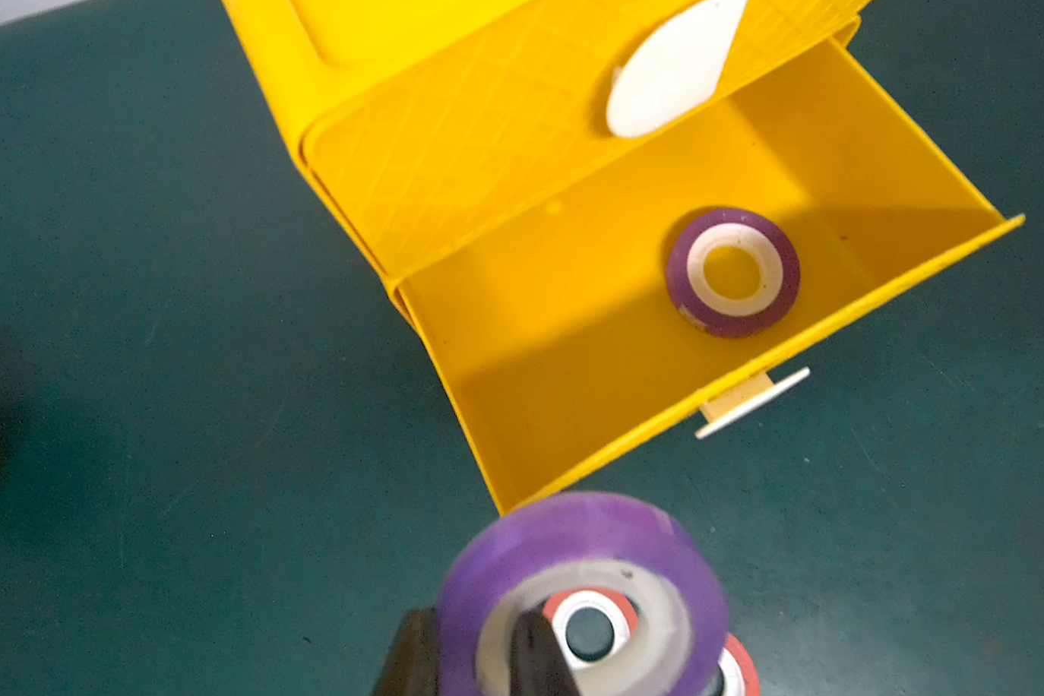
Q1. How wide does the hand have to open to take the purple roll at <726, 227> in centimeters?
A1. 5.3

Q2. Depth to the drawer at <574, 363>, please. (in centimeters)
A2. 23.2

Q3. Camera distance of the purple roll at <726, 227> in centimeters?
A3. 22.3

